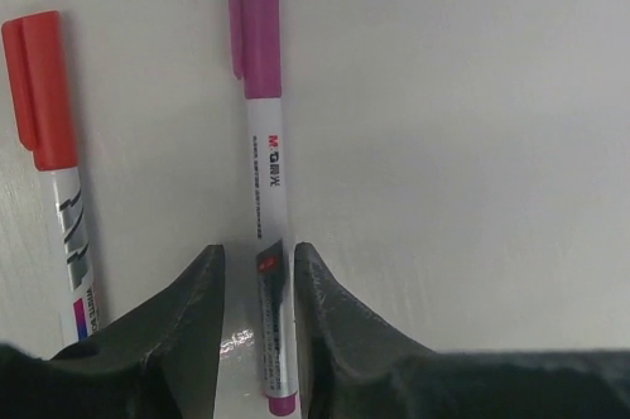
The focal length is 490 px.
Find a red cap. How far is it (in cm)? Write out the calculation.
Location: (32, 39)
Endpoints: (29, 15), (49, 169)
Size in the image = √((49 − 29)² + (169 − 15)²) = 155 px
True size ≈ 3.9 cm
Distance = focal length × true size ÷ size in the image = 490 × 3.9 ÷ 155 = 12.3 cm
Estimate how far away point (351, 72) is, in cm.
15.8
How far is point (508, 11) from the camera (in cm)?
17.2
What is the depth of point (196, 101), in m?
0.146
